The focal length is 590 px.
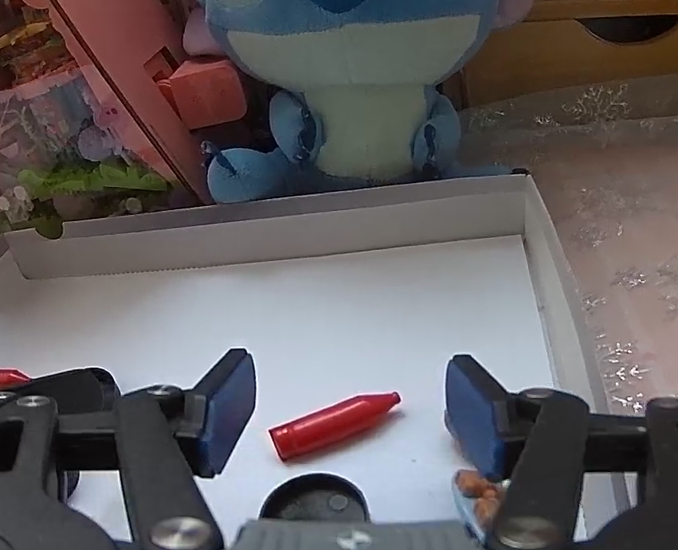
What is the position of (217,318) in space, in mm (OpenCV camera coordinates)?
(-55, 20, 265)

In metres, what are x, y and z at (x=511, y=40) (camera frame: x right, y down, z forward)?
(0.106, -0.143, 0.334)

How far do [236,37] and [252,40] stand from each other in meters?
0.01

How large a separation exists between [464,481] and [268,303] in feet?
0.44

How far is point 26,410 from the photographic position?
83 mm

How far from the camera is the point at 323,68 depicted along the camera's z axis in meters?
0.26

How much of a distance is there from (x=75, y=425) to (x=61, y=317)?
0.22 m

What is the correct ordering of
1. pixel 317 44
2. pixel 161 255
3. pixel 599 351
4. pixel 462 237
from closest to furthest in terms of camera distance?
pixel 599 351 → pixel 317 44 → pixel 462 237 → pixel 161 255

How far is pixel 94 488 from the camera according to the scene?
0.20 metres

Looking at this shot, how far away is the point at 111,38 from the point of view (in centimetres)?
28.0

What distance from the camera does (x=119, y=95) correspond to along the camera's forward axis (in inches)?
10.68

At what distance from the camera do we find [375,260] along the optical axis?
0.907 feet

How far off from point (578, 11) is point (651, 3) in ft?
0.17

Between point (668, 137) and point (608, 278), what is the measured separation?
139 mm

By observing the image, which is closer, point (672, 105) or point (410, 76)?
point (410, 76)

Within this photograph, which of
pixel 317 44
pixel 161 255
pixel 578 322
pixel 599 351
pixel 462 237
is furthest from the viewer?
pixel 161 255

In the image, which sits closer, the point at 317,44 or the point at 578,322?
the point at 578,322

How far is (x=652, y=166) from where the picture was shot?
11.56 inches

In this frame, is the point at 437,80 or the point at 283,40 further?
the point at 437,80

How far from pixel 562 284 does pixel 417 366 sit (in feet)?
0.20

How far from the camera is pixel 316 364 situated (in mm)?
231

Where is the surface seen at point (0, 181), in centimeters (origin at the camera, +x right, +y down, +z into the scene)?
(-20.8, -5.3, 31.9)

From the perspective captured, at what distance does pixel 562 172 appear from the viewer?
30.8 centimetres
